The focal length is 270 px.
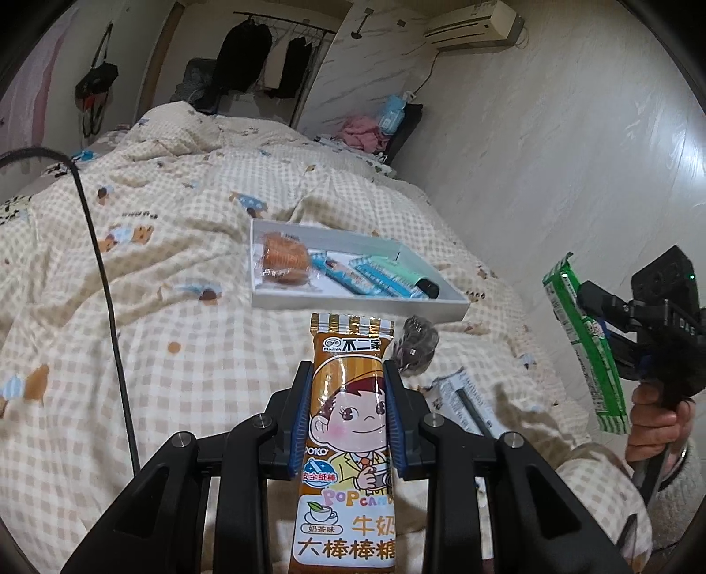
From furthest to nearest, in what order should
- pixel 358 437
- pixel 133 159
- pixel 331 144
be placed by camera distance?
pixel 331 144 > pixel 133 159 > pixel 358 437

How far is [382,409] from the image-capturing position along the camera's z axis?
9.7 cm

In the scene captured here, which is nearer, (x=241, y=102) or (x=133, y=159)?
(x=133, y=159)

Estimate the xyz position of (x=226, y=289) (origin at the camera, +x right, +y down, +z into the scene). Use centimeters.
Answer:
(-11.7, -1.2, 24.7)

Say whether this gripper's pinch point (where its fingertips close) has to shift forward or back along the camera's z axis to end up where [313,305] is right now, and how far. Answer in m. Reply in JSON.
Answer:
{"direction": "forward", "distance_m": 0.110}

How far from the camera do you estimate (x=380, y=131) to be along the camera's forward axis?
56.53 inches

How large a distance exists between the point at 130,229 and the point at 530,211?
3.315 ft

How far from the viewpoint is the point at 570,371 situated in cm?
52.7

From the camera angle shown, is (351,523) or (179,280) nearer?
(351,523)

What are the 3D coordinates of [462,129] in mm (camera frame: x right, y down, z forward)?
(574, -843, 1046)

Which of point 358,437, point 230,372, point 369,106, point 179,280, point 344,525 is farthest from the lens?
point 369,106

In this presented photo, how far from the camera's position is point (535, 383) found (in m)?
0.26

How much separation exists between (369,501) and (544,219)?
36.01 inches

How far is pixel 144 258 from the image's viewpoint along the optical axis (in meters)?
0.23

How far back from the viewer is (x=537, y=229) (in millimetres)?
687

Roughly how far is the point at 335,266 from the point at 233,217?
164mm

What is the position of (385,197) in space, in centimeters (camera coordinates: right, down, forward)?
(8.4, -21.7, 53.3)

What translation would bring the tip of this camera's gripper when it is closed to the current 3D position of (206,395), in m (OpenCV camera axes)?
(-0.081, 0.020, 0.006)

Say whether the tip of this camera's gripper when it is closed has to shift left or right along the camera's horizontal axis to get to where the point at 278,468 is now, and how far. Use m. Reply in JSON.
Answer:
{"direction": "left", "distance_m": 0.019}

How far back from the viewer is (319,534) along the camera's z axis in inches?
2.38

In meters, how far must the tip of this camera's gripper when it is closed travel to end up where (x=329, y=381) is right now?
0.03

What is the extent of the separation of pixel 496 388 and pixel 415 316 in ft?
0.38

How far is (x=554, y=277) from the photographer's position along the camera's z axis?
0.15 meters

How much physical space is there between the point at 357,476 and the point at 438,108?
1742mm

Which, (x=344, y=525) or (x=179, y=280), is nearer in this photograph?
(x=344, y=525)

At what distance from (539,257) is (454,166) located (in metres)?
0.66

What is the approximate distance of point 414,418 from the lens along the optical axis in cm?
8.1
